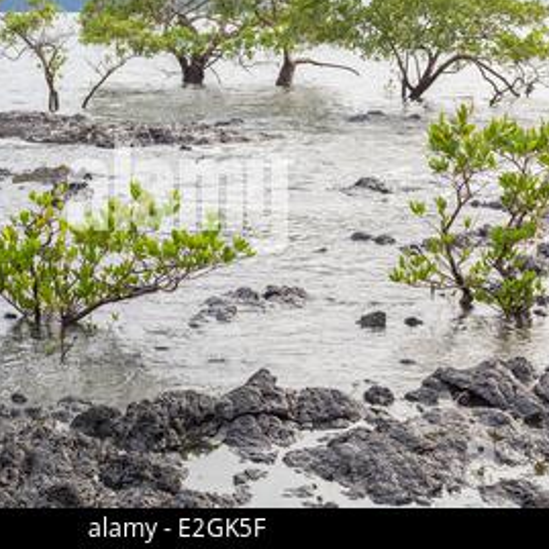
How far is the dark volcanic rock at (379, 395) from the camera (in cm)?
1186.7
